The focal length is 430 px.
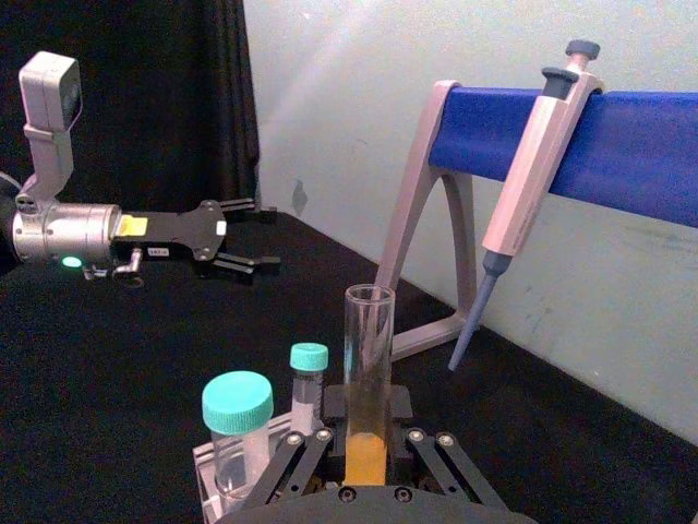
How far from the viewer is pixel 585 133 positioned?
268mm

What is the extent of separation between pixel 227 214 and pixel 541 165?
0.979 ft

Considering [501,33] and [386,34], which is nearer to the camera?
[501,33]

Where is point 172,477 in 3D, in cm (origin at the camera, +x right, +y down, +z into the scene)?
(-12.4, 15.4, 30.4)

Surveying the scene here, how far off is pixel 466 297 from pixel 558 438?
0.177 meters

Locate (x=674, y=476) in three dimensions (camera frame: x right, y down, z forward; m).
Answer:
(0.247, 0.161, 0.321)

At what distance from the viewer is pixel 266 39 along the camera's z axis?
0.858 meters

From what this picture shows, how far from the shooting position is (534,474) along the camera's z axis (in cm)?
32.2

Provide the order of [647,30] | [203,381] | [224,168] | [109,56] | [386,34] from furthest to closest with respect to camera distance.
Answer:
[224,168] → [109,56] → [386,34] → [203,381] → [647,30]

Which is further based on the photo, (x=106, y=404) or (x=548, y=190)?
(x=106, y=404)

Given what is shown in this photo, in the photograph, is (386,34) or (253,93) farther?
(253,93)

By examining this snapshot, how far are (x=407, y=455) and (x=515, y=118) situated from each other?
0.265 m

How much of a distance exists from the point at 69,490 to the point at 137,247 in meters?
0.195

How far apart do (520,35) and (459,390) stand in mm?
348

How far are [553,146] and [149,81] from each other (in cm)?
85.3

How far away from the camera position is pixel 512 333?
0.494 m

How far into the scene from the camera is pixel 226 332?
48.8cm

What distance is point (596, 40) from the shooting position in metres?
0.357

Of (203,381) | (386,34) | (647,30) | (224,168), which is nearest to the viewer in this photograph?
(647,30)

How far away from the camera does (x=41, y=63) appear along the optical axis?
28.6 centimetres

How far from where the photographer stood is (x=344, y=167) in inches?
28.52

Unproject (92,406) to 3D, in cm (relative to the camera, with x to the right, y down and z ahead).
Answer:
(-22.0, 12.5, 36.8)

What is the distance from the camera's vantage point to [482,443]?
350 millimetres
